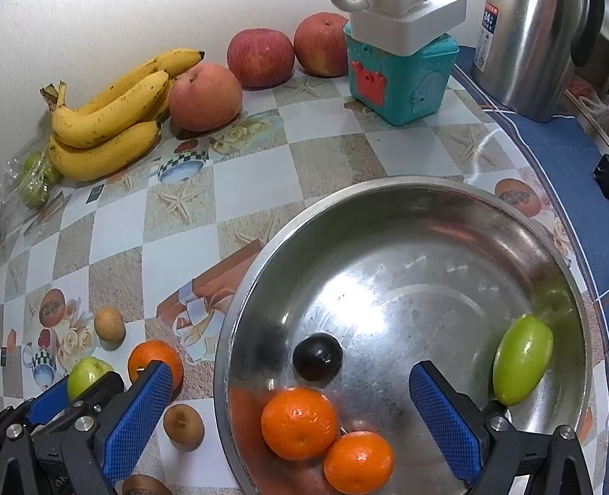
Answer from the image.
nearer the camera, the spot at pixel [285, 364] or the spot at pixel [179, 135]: spot at pixel [285, 364]
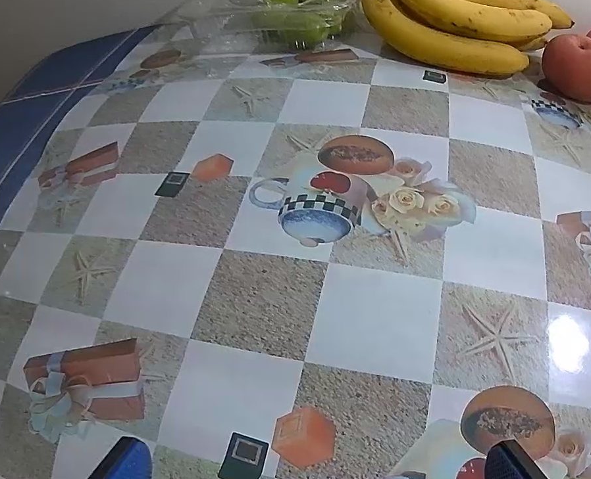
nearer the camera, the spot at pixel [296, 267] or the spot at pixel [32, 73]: spot at pixel [296, 267]
